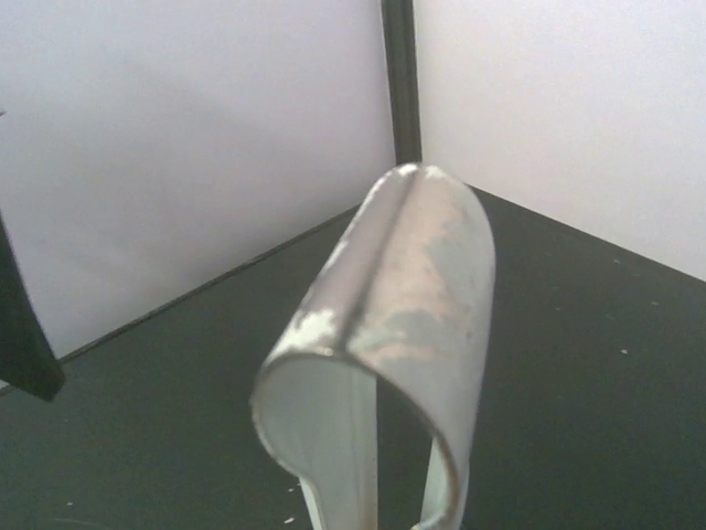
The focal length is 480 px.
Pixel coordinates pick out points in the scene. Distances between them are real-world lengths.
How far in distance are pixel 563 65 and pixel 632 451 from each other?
1.199 ft

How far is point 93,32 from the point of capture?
43.9 cm

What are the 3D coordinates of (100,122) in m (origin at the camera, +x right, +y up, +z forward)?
(-0.243, 0.138, 0.471)

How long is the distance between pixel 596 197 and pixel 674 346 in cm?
19.6

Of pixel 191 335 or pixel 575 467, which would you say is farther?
pixel 191 335

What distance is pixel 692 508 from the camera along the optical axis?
277 millimetres

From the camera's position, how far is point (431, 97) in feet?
2.098

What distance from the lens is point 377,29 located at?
60.9 cm

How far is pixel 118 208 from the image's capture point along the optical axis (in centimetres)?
51.2

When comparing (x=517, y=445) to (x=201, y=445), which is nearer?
(x=517, y=445)

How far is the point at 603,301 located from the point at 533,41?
0.905 ft

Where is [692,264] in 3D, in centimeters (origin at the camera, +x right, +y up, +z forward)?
(33.8, 0.1, 45.5)

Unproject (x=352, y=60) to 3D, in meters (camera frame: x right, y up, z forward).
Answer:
(0.000, 0.259, 0.605)

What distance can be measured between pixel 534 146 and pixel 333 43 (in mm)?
271

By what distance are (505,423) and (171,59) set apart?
1.502 feet

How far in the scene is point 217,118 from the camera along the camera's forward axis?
0.537m

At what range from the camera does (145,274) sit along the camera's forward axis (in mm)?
557

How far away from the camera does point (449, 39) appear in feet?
1.876

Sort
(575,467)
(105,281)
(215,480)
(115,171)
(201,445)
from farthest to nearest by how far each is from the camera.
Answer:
1. (105,281)
2. (115,171)
3. (201,445)
4. (215,480)
5. (575,467)

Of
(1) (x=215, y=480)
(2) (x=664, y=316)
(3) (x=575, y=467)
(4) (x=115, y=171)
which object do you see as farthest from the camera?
(4) (x=115, y=171)

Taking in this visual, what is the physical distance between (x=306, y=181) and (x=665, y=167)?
0.411 meters

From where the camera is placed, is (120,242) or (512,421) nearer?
(512,421)

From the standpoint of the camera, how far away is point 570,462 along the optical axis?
1.024 ft
